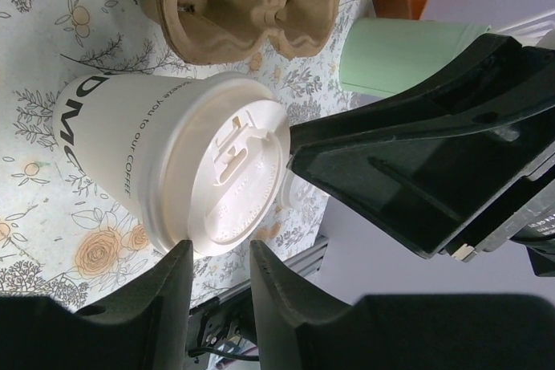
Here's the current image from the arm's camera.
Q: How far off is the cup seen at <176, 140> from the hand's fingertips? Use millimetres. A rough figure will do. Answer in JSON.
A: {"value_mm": 46}
